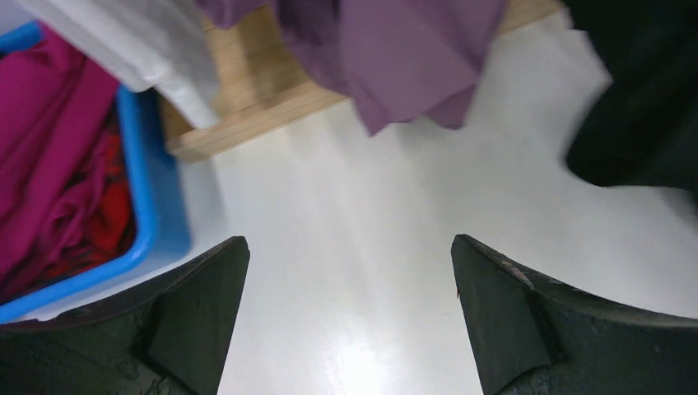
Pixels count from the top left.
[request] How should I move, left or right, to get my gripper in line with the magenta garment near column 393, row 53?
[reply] Right
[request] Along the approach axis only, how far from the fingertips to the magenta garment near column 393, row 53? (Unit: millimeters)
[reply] About 152 millimeters
